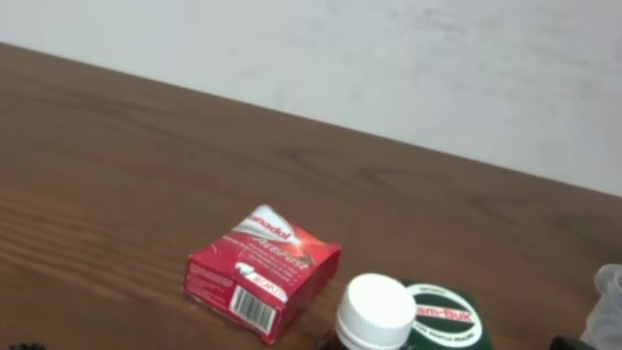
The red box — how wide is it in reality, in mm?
about 73 mm
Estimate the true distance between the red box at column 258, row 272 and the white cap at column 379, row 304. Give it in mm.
about 126 mm
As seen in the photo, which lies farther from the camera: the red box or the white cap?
the red box
